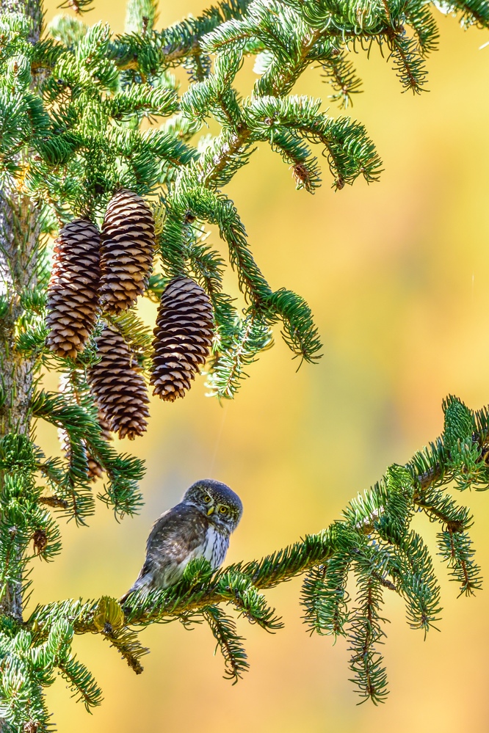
Quick check: width of the hanging pine cone at column 74, row 287?
4.5 cm
Tell me the distance from the viewpoint to the hanging pine cone at column 74, row 287.
101.4 cm
